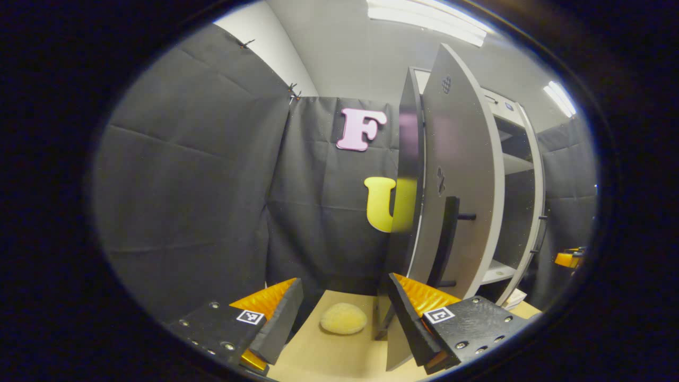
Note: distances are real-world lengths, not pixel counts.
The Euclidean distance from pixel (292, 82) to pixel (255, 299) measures 1540mm.
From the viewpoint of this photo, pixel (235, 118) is 598mm away.
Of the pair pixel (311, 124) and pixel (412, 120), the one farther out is pixel (311, 124).
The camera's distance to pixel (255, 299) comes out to 89mm.
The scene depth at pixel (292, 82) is 1083mm.
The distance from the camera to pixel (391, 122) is 975mm.
